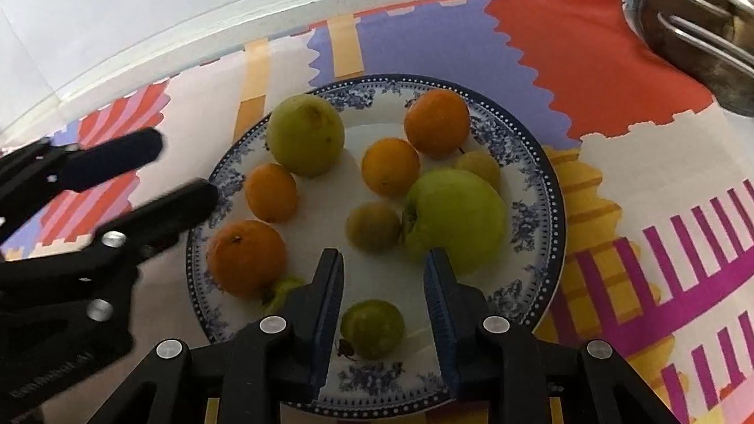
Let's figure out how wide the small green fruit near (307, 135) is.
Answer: 4.9 centimeters.
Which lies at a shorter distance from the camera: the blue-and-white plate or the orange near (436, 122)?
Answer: The blue-and-white plate.
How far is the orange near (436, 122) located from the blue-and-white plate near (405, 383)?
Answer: 13.2 centimeters.
